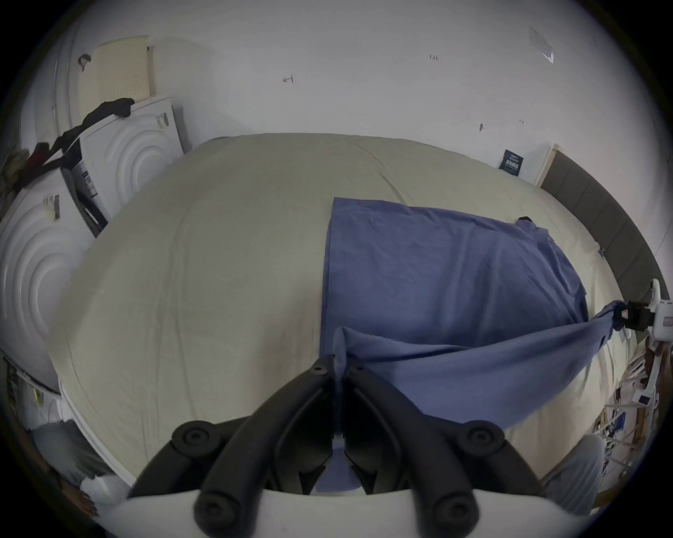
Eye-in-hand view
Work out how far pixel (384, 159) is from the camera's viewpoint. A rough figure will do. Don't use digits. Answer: fifty-two centimetres
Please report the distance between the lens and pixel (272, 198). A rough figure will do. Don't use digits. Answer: thirty-five centimetres
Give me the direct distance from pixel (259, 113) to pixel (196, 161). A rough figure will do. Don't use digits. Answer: forty-four centimetres
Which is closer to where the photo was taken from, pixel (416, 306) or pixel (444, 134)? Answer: pixel (416, 306)
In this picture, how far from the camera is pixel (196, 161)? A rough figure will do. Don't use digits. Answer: fifty-three centimetres
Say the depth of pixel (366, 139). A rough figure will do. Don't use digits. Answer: sixty-nine centimetres
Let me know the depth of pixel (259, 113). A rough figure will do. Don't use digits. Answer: seventy-three centimetres
